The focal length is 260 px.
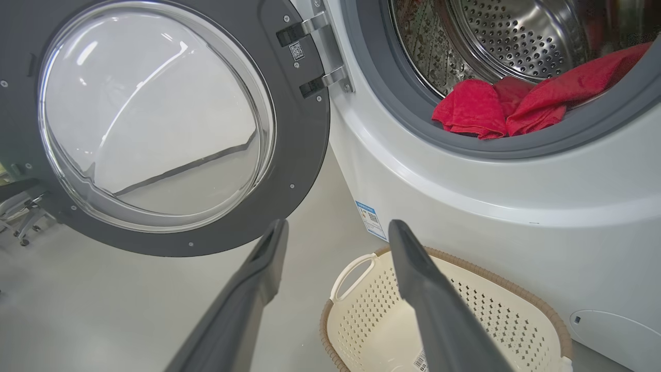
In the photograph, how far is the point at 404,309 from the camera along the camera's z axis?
0.46 metres

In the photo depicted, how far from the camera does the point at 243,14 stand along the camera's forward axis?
12.03 inches

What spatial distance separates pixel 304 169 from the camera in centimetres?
41.0

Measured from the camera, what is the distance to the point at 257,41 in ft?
1.06

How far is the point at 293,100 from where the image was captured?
0.36 meters

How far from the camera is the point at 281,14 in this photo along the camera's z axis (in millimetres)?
316

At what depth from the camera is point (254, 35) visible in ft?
1.04
